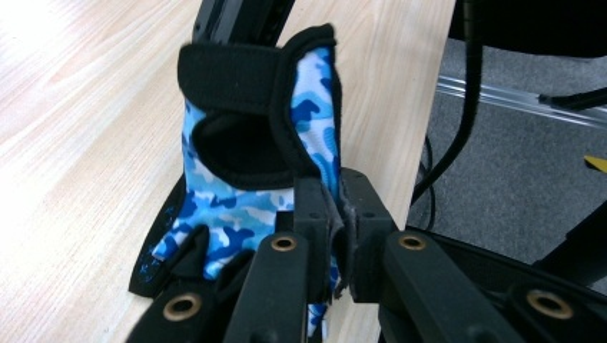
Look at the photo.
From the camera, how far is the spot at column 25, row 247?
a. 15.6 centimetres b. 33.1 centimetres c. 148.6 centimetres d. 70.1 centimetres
a

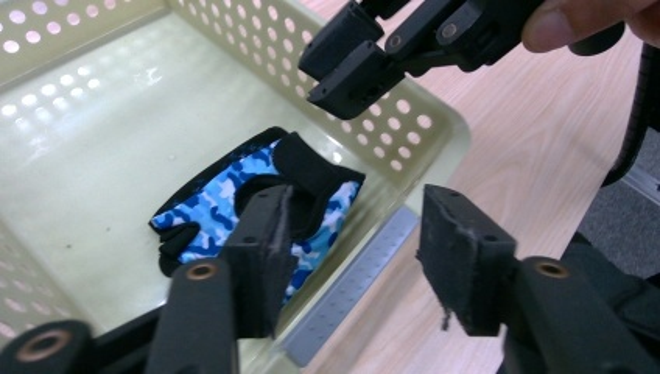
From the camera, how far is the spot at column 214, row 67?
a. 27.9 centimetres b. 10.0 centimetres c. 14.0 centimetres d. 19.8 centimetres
a

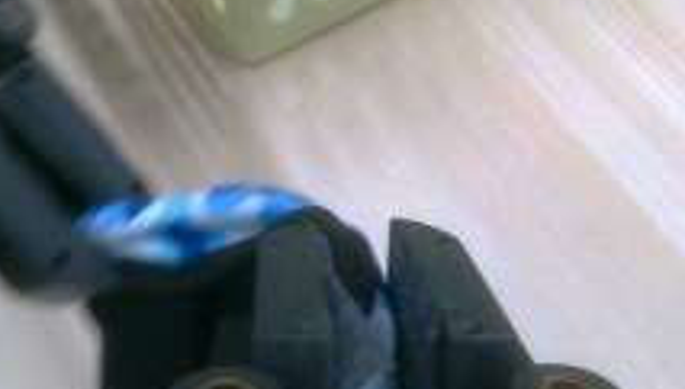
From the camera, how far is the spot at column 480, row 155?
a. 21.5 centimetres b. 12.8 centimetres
a

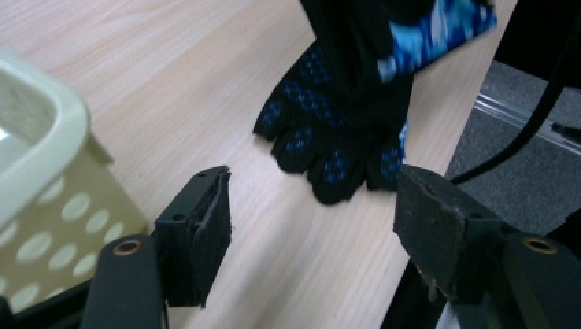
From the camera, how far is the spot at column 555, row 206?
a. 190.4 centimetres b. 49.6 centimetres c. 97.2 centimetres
c

